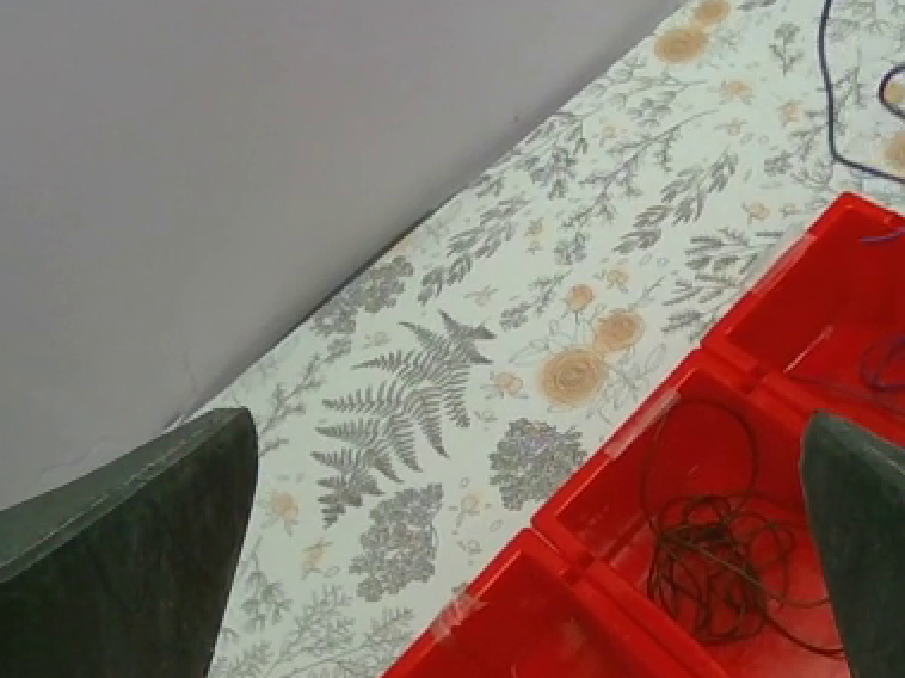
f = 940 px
Q1. How far must you still advance to be level with the red tray at pixel (533, 640), in cm? A rough figure will do. Say it as you would aloud.
A1. Nine centimetres.

